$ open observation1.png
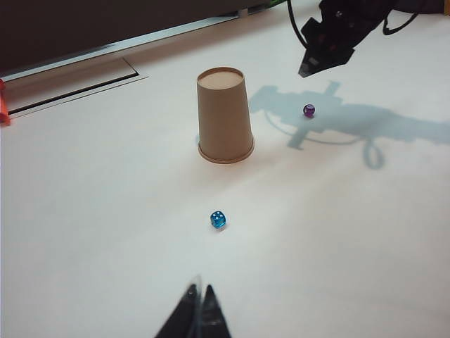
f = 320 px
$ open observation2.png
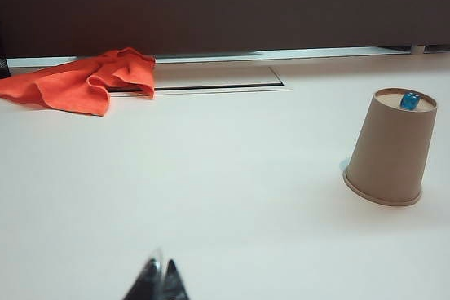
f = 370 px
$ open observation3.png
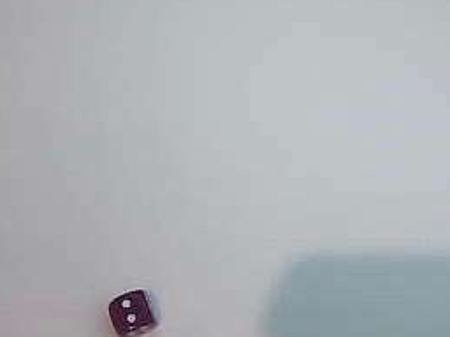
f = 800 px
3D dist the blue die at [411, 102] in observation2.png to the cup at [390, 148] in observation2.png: 44 millimeters.
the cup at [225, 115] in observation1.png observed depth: 349 millimeters.
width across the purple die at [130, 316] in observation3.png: 13 millimeters.
